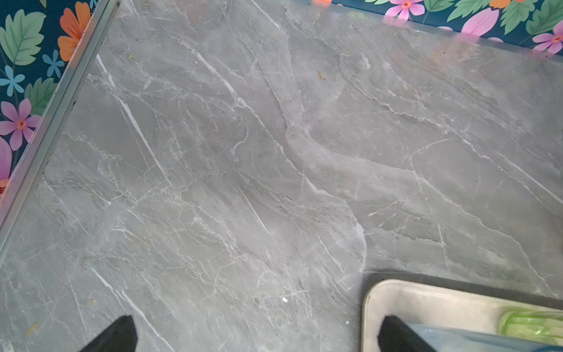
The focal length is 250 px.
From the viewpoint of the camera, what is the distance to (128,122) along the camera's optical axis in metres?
0.306

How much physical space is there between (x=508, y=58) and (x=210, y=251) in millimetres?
518

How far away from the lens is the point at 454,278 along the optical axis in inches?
12.05

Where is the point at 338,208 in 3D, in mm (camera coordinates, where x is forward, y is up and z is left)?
(312, -37, -67)

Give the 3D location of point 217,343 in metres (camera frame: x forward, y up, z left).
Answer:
(0.247, -0.159, 0.066)

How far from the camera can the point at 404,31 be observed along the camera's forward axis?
1.384 ft

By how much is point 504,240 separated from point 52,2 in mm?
660

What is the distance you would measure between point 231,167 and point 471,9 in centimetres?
43.9

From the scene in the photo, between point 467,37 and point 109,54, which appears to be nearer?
point 109,54

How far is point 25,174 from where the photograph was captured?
0.992 ft

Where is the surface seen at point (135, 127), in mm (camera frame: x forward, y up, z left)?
(305, 57, 184)

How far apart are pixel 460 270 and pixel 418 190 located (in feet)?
0.317

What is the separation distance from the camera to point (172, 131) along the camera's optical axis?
1.020 ft

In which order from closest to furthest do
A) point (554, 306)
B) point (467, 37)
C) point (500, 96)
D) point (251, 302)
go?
point (251, 302) → point (554, 306) → point (500, 96) → point (467, 37)

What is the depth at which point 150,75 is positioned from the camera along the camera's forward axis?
33.1 centimetres

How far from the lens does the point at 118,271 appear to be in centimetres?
25.2

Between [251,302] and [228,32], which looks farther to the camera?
[228,32]

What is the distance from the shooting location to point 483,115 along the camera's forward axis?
1.274ft

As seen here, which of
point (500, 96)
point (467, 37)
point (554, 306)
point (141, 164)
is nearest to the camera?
point (141, 164)

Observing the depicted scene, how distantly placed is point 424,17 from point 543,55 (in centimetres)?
19.0

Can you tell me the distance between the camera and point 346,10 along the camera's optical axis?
1.396ft

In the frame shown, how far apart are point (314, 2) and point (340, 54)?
0.331 ft

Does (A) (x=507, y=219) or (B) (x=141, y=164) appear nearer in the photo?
(B) (x=141, y=164)
